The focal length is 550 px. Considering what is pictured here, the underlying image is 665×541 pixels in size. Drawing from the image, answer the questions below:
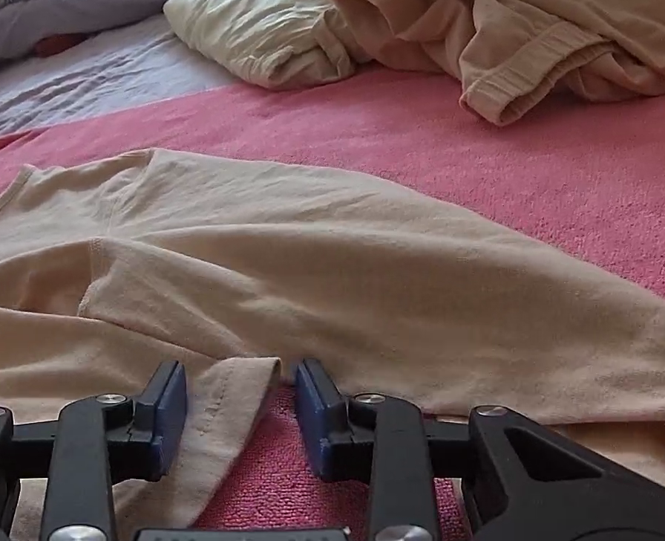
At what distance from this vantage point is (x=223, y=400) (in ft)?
0.442

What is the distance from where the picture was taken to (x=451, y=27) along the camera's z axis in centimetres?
36.2

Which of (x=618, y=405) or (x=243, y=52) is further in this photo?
(x=243, y=52)

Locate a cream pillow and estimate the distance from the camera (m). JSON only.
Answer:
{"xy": [269, 10], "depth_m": 0.469}

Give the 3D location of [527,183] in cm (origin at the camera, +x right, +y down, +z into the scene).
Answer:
(9.1, -3.9, 24.4)

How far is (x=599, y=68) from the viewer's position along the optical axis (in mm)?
293

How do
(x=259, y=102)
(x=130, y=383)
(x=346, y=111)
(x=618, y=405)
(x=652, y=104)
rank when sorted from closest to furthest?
(x=618, y=405) < (x=130, y=383) < (x=652, y=104) < (x=346, y=111) < (x=259, y=102)

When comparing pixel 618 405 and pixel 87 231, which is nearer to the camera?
pixel 618 405

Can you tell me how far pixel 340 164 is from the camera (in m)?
0.291

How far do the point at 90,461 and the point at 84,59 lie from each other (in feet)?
2.762

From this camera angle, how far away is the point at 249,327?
0.499 ft

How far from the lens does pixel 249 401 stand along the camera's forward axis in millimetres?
134

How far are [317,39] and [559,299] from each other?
0.349m

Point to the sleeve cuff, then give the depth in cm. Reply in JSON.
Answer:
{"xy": [231, 396], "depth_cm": 13.5}

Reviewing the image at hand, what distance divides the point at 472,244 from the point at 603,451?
6.3 cm

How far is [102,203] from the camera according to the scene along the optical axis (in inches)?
11.09

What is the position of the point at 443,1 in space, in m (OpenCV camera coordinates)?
(0.085, -0.188, 0.359)

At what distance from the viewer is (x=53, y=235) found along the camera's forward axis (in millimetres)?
248

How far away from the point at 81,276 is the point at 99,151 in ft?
0.776
